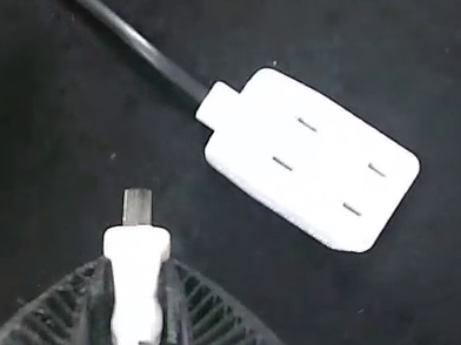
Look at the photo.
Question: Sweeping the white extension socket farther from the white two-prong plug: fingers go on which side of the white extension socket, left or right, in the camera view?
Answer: left

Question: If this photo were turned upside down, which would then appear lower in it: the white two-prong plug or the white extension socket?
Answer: the white extension socket

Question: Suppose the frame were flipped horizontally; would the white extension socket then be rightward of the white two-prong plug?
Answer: no

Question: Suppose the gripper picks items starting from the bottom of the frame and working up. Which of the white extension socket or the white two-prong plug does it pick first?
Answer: the white two-prong plug

